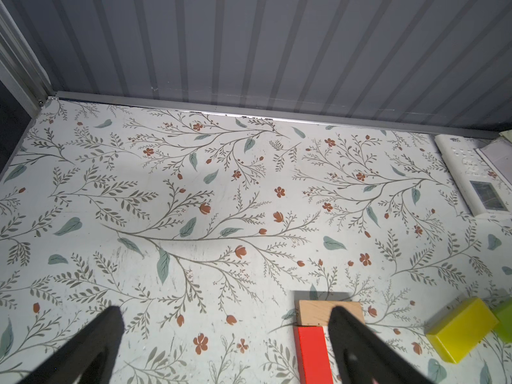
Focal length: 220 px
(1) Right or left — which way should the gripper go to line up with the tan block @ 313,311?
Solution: right
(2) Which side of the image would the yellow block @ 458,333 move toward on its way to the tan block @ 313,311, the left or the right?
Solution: left
